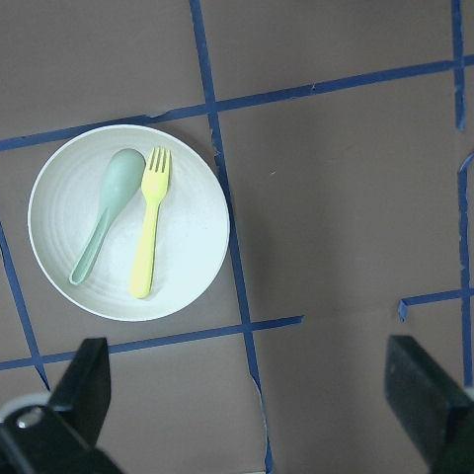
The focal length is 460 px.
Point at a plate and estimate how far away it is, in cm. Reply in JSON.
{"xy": [193, 224], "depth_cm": 47.8}
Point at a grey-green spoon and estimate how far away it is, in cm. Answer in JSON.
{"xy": [120, 185], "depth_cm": 45.3}
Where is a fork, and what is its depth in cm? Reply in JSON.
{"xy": [158, 168], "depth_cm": 45.2}
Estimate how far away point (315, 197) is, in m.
0.47
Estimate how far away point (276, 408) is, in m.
0.53
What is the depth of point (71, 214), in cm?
47.4
